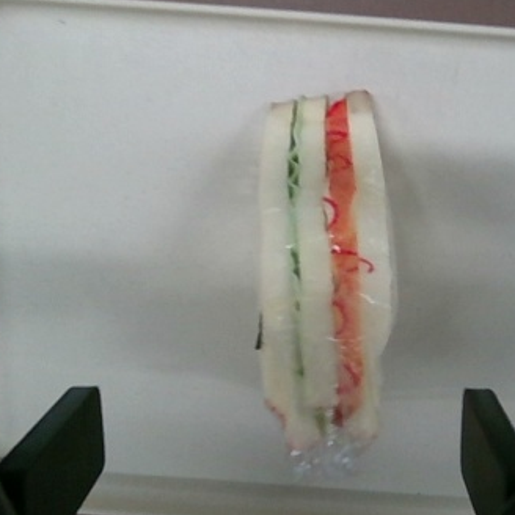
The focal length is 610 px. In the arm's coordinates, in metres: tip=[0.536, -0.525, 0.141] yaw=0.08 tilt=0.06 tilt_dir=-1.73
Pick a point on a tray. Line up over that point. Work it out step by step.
Tray: at (63, 211)
Going straight down, the gripper lands at: (302, 297)
Offset right in the picture ≈ -0.119 m
Offset up in the picture ≈ 0.019 m
Picture right, in the arm's axes = (cos(yaw), sin(yaw)) = (cos(0.08), sin(0.08)) = (0.997, 0.080)
Picture up, in the arm's axes = (-sin(yaw), cos(yaw)) = (-0.080, 0.997)
Move = offset right * picture right + offset up * picture up = -0.119 * (0.997, 0.080) + 0.019 * (-0.080, 0.997) = (-0.120, 0.009) m
New position = tip + move = (0.536, -0.525) + (-0.120, 0.009) = (0.416, -0.516) m
Length of the move = sqrt((-0.120)^2 + 0.009^2) = 0.120 m
Lined up already (within 0.02 m)? 0.120 >= 0.02, so no
